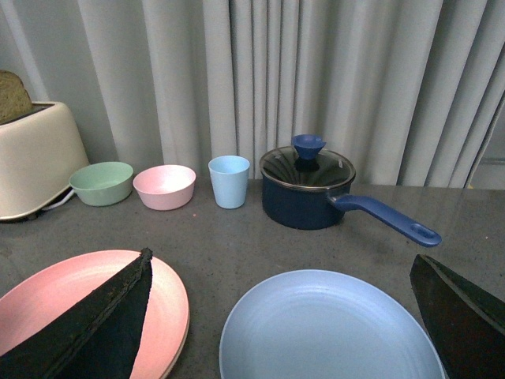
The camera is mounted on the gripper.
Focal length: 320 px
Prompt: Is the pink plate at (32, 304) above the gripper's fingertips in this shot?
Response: No

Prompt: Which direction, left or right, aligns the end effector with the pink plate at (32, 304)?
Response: Left

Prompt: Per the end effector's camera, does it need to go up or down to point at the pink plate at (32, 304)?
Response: Down

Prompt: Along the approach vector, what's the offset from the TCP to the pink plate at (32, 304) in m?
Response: 0.187 metres

